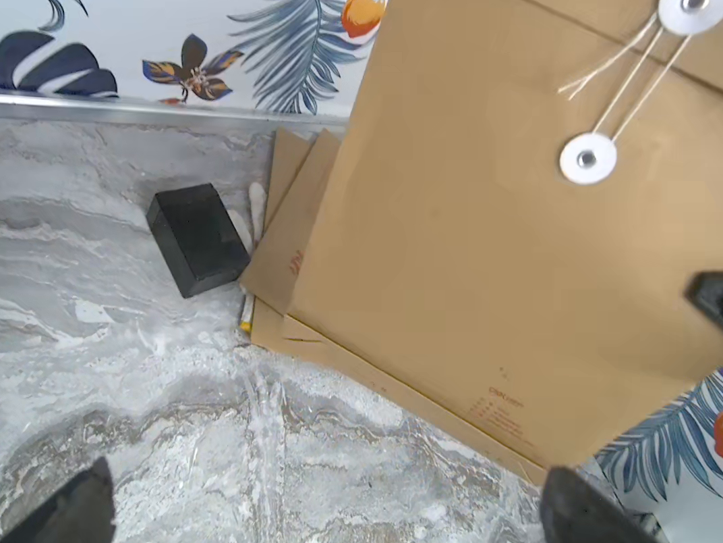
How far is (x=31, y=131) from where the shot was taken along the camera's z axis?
440 millimetres

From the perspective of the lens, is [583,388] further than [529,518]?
No

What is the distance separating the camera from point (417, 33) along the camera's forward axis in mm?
228

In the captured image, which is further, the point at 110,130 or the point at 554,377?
the point at 110,130

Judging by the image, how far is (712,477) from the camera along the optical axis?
28.06 inches

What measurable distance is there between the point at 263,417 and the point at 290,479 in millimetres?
61

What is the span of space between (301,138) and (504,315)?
1.562 ft

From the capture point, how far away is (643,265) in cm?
26.1

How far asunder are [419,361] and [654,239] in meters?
0.173

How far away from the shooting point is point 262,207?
57.7 cm

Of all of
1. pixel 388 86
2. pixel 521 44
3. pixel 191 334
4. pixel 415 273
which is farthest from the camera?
pixel 191 334

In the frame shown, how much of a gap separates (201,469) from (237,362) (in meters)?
0.100

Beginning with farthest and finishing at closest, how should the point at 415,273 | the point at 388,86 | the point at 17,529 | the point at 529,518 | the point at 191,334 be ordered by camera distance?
1. the point at 529,518
2. the point at 191,334
3. the point at 415,273
4. the point at 388,86
5. the point at 17,529

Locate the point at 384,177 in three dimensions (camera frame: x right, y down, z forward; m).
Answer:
(0.013, -0.055, 0.279)

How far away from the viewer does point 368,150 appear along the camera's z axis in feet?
0.893

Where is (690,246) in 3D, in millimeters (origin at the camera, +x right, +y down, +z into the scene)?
(169, -13, 248)

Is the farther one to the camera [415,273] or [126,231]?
[126,231]

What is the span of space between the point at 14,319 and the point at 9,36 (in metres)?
0.265

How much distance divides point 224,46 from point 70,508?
1.802 ft

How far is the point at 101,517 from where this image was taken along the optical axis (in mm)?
94

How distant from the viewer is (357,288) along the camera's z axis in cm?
33.7

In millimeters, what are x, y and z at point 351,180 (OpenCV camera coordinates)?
(-7, -55, 287)

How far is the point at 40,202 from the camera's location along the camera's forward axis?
0.417 metres
